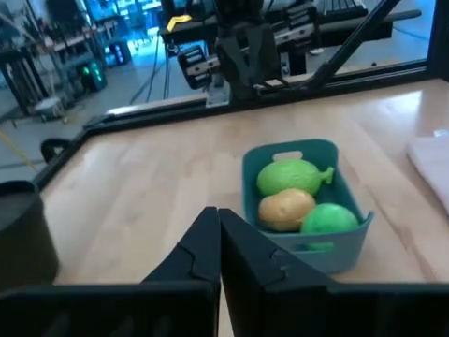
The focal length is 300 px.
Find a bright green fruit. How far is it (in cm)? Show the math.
Location: (294, 173)
Endpoints: (257, 178), (332, 176)
Size in pixels = sqrt((332 - 257)^2 + (178 - 176)^2) = 75 px
True size ≈ 8.1 cm
Depth = focal length * true size / size in pixels = 300 * 8.1 / 75 = 32.4 cm
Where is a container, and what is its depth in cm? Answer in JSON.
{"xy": [335, 260], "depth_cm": 24.8}
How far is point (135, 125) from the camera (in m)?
0.686
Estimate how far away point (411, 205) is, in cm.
31.1
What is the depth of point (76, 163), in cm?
59.6
